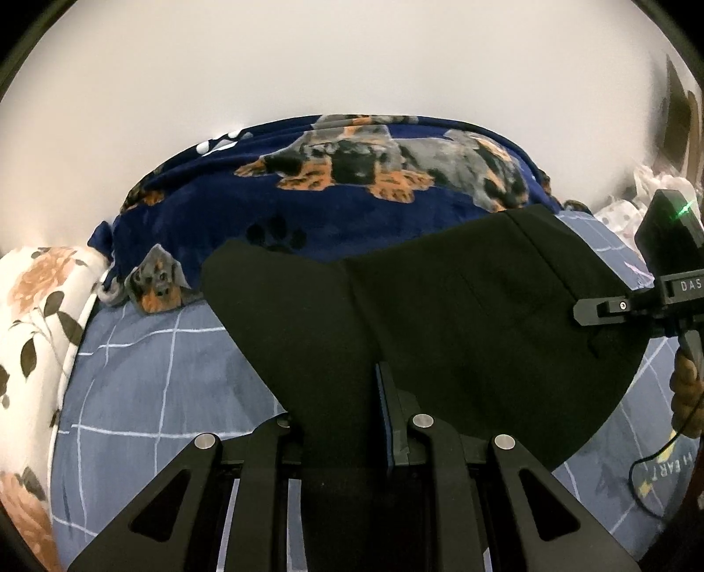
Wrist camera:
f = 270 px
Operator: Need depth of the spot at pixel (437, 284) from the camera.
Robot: Approximately 17.5 centimetres.
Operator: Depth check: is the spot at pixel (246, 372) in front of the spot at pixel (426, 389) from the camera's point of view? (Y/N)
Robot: N.
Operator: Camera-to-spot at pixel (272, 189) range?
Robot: Approximately 27.3 centimetres.
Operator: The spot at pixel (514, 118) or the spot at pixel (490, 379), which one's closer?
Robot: The spot at pixel (490, 379).
